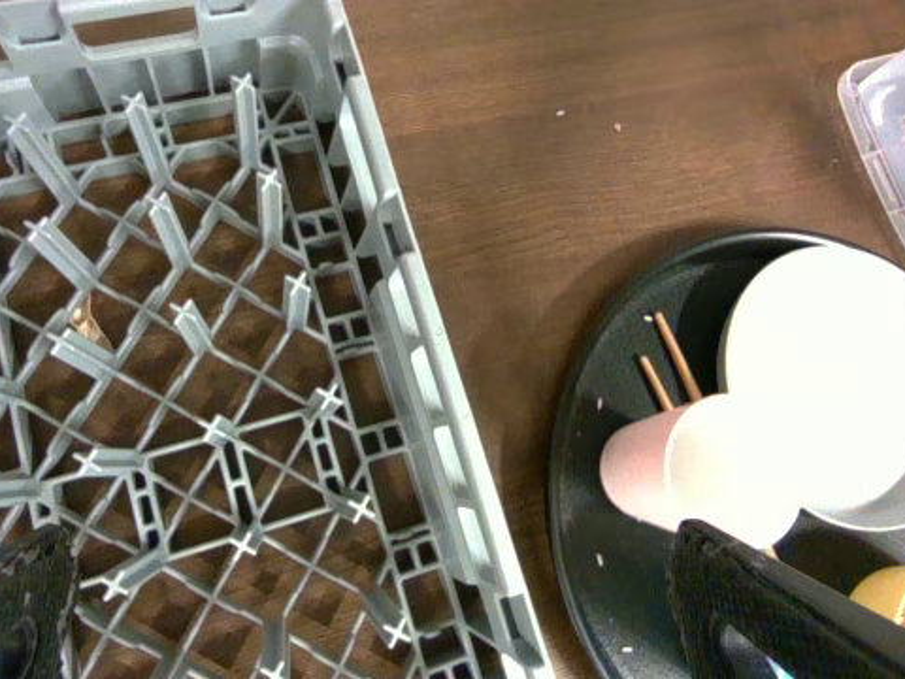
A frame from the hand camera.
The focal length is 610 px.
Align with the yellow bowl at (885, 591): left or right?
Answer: right
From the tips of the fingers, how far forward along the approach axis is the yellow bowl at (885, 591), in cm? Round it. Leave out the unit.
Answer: 19
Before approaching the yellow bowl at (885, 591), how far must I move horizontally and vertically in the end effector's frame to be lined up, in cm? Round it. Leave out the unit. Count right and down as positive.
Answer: [30, 22]
